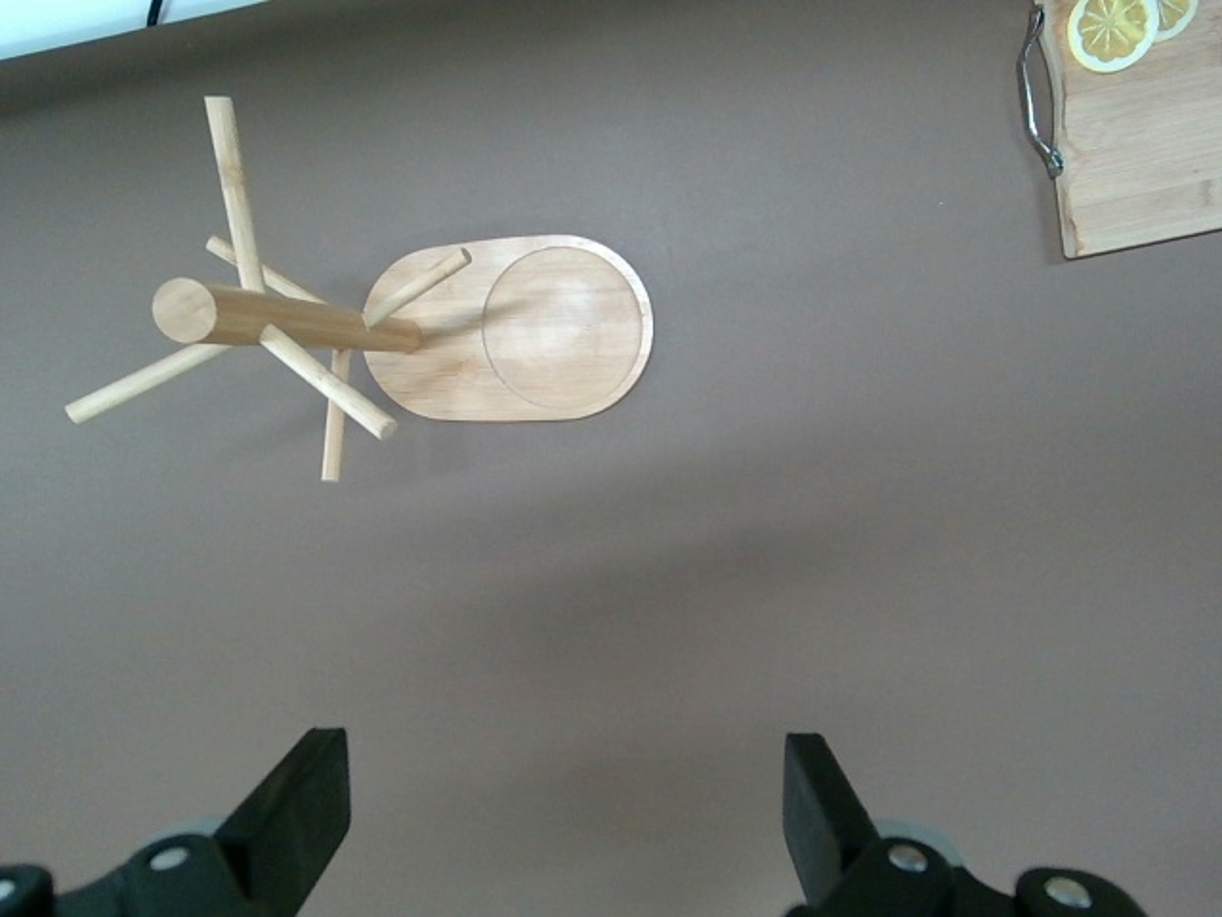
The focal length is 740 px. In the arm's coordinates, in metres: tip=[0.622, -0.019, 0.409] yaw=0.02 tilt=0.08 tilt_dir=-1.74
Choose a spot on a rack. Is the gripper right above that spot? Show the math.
Rack: at (516, 335)
Going straight down, the gripper lands at: (612, 455)
Error right in the picture ≈ -0.069 m
Error up in the picture ≈ 0.093 m
Picture right, in the arm's axes = (cos(yaw), sin(yaw)) = (cos(0.02), sin(0.02)) = (1.000, 0.020)
Picture up, in the arm's axes = (-sin(yaw), cos(yaw)) = (-0.020, 1.000)
Move = error right · picture right + error up · picture up = -0.069 · (1.000, 0.020) + 0.093 · (-0.020, 1.000) = (-0.071, 0.092) m
Target = tip + move = (0.622, -0.019) + (-0.071, 0.092) = (0.551, 0.073) m
Length of the move = √((-0.071)² + 0.092²) = 0.116 m
Lined up (within 0.02 m)? 0.116 ≥ 0.02, so no
